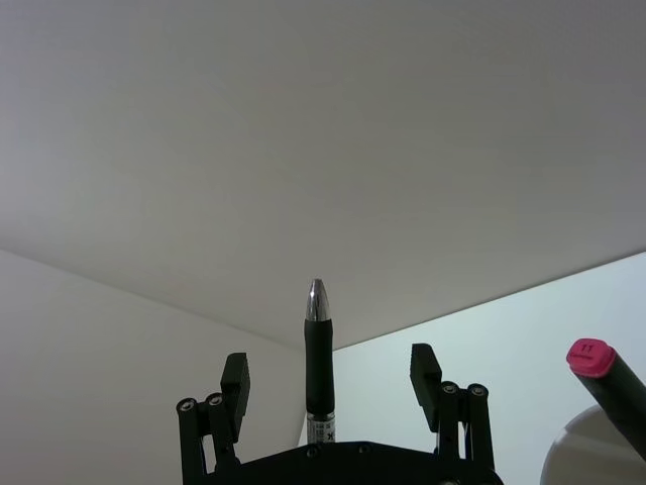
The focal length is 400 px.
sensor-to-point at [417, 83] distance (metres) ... 0.216
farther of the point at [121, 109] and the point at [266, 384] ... point at [266, 384]
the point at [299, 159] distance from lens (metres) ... 0.299
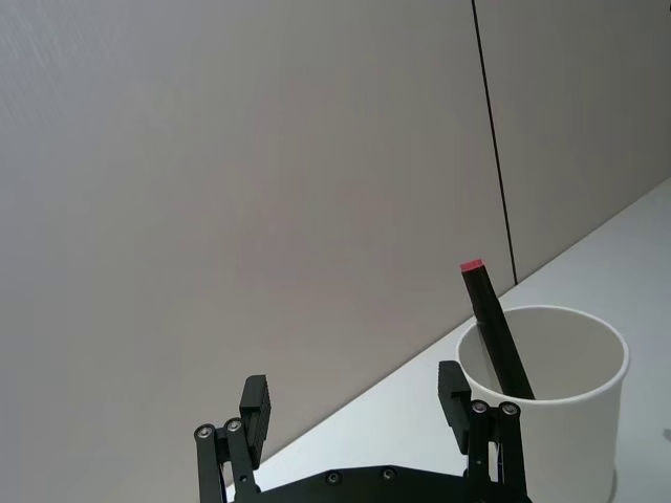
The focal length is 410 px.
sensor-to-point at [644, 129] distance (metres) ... 0.618
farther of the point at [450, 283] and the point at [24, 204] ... point at [450, 283]
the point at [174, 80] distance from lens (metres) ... 0.282
